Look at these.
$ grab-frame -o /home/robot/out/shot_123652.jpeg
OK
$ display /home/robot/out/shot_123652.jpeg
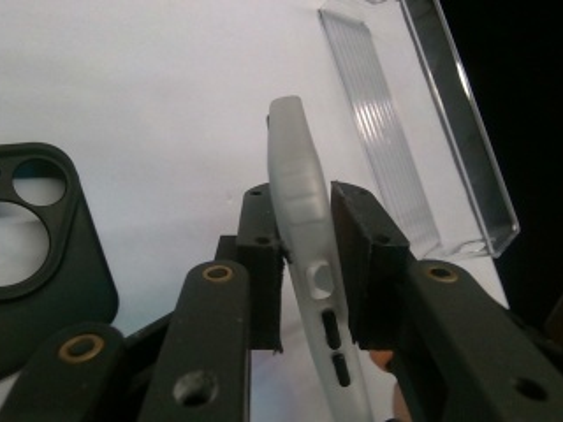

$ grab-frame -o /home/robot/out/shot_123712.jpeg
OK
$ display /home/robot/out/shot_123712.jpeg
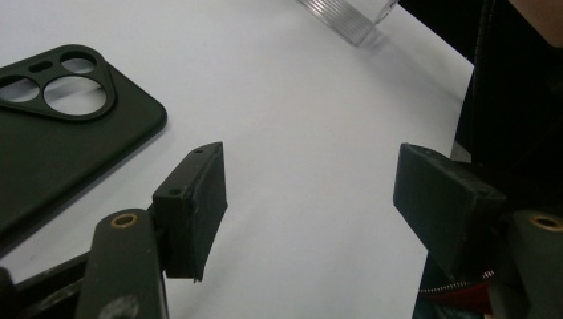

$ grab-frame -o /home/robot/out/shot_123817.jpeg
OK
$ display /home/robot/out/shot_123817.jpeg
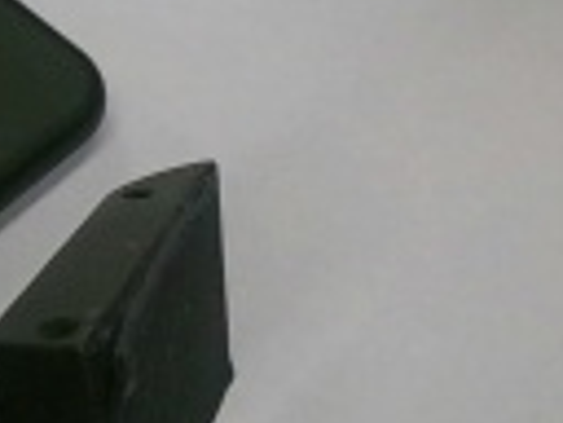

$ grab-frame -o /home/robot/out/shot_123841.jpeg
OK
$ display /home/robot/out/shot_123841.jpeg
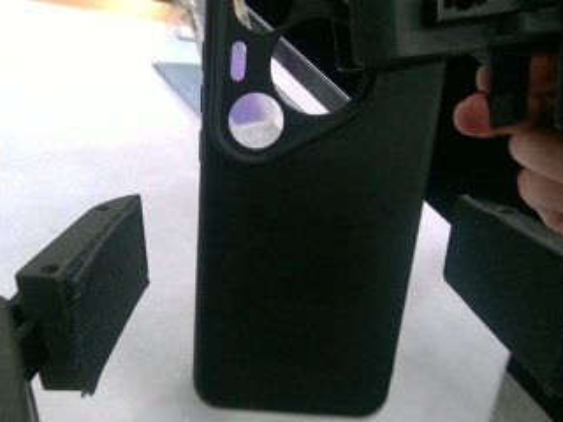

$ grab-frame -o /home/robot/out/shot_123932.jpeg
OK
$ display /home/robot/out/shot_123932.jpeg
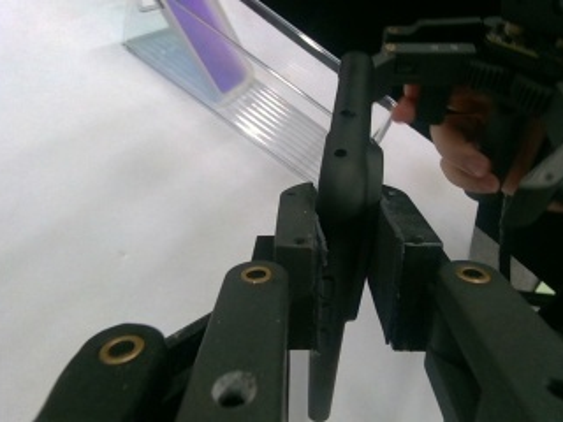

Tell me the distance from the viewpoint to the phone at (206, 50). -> 14.3 inches
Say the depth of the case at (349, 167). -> 3.4 inches
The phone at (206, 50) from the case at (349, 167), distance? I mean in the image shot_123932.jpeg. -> 12.7 inches
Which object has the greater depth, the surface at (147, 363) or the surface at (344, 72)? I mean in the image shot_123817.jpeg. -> the surface at (344, 72)
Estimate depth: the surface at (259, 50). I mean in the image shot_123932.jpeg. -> 18.4 inches
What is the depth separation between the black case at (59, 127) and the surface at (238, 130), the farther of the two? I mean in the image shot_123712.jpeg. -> 2.5 inches
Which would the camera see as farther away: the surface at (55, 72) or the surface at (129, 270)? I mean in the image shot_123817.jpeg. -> the surface at (55, 72)
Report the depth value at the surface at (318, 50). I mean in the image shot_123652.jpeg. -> 12.9 inches
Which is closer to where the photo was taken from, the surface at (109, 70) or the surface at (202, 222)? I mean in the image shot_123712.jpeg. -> the surface at (202, 222)
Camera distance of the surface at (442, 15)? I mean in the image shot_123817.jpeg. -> 9.8 inches
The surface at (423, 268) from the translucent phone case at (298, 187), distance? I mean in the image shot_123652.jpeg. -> 1.2 inches
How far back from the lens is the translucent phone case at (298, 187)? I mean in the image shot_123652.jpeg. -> 3.4 inches
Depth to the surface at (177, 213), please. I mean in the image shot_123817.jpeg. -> 3.8 inches
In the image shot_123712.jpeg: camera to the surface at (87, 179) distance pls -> 5.7 inches
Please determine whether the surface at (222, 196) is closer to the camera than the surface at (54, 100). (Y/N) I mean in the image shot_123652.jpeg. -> N
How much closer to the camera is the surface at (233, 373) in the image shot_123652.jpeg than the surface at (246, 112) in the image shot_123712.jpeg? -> 6.8 inches
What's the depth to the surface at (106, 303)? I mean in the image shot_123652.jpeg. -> 5.7 inches
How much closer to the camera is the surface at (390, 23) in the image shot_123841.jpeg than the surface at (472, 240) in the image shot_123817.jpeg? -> 4.3 inches
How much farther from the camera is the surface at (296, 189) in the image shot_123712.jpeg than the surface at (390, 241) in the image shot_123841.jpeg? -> 2.8 inches
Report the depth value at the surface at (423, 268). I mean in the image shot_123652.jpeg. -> 3.0 inches
